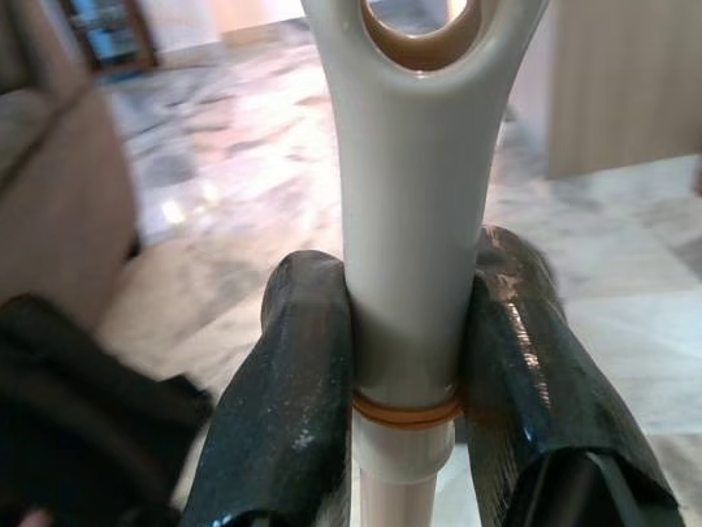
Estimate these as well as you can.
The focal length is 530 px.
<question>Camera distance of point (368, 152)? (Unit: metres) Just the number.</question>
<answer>0.067</answer>
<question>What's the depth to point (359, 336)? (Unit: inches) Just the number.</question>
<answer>3.3</answer>
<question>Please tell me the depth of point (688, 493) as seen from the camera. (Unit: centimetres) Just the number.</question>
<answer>77.5</answer>
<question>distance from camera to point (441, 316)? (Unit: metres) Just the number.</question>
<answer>0.078</answer>
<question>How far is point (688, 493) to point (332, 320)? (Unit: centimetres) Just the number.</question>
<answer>92.4</answer>
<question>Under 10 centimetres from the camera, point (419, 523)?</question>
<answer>nope</answer>
